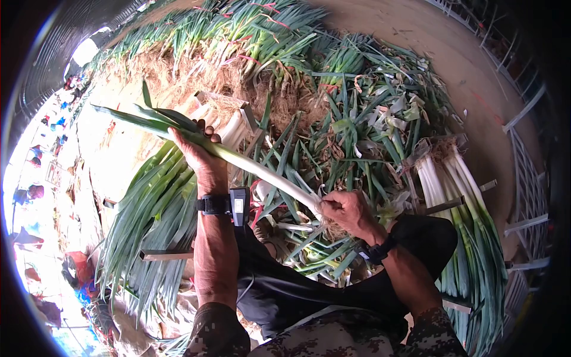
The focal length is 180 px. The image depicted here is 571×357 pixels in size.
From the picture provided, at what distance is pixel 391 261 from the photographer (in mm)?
273

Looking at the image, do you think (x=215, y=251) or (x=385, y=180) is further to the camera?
(x=385, y=180)

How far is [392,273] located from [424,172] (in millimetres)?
497

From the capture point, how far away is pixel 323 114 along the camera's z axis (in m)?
0.920

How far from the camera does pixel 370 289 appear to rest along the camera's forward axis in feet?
1.218

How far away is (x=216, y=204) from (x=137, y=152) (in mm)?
1351

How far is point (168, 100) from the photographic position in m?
1.212

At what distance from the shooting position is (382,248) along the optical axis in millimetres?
289

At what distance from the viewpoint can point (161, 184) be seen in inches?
20.44

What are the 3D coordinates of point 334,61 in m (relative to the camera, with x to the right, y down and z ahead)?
(0.330, -0.743, 0.970)

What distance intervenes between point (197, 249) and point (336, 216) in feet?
0.881

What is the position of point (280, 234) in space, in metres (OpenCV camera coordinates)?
(-0.012, 0.256, 0.797)

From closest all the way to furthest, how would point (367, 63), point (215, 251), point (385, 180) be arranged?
1. point (215, 251)
2. point (385, 180)
3. point (367, 63)

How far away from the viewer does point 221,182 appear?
322 millimetres

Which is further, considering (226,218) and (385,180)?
(385,180)

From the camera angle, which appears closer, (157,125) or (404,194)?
(157,125)

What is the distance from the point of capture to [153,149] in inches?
42.56

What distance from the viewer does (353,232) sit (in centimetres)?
31.6

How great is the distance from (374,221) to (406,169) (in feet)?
1.617

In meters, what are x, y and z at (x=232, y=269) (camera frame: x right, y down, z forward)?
(-0.094, 0.172, 0.303)

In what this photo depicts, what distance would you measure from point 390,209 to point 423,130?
0.539 meters

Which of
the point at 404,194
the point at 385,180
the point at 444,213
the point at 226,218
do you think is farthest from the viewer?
the point at 385,180

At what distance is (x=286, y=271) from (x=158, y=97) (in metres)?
1.721
